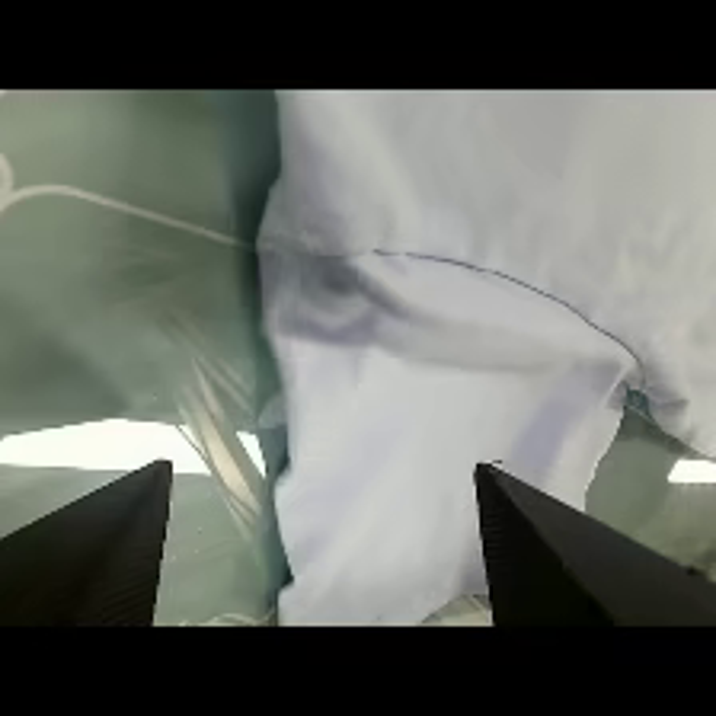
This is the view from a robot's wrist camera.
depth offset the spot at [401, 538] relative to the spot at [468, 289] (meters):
0.053
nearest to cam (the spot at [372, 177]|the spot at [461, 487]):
spot at [372, 177]
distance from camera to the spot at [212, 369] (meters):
0.183
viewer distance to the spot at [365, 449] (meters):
0.239
